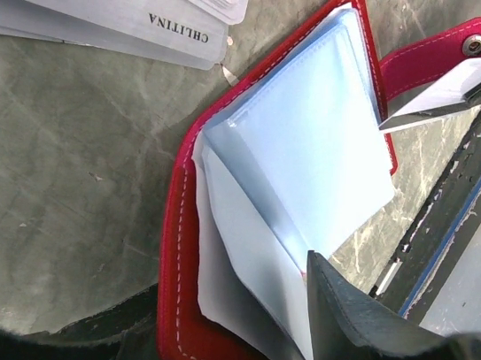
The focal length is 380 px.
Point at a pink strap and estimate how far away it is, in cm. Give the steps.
Pixel: (420, 62)
Opposite edges: (431, 37), (446, 72)
Size in pixels = sqrt((446 - 431)**2 + (72 - 37)**2) = 38 px
Real size ~ 1.7 cm
Depth = focal length * real size / size in pixels = 380 * 1.7 / 38 = 17.0 cm
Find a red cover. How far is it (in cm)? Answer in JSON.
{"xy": [204, 351], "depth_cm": 9.2}
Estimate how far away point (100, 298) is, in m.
0.13
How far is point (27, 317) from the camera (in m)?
0.12
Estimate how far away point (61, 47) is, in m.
0.09
